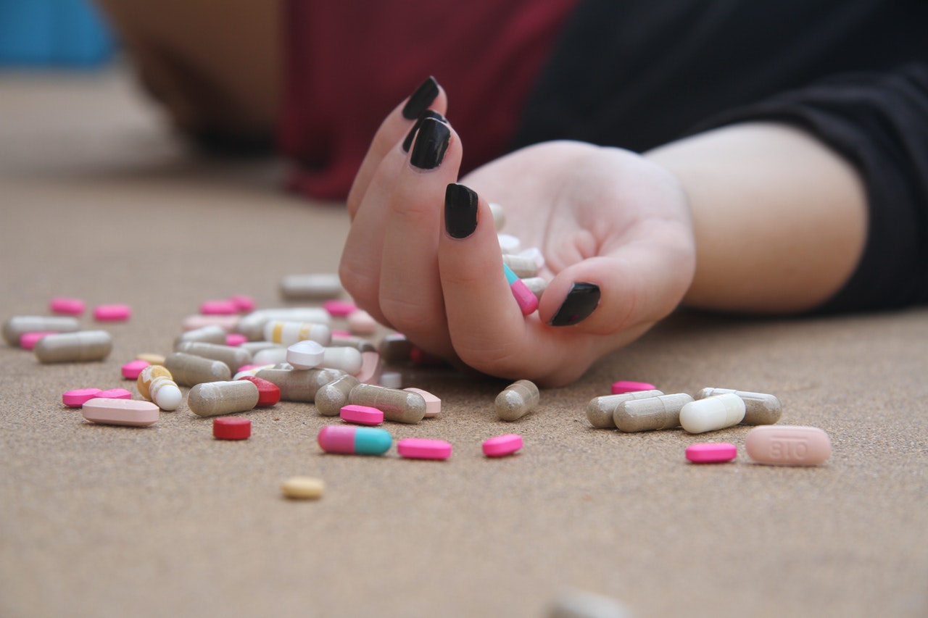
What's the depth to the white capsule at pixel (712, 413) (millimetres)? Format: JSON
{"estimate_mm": 329}

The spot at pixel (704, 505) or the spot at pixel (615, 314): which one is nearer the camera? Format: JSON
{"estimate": "spot at pixel (704, 505)"}

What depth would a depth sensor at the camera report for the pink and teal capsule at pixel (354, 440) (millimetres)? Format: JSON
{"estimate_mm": 309}

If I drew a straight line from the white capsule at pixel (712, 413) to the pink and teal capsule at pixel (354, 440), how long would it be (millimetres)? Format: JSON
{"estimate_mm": 84}

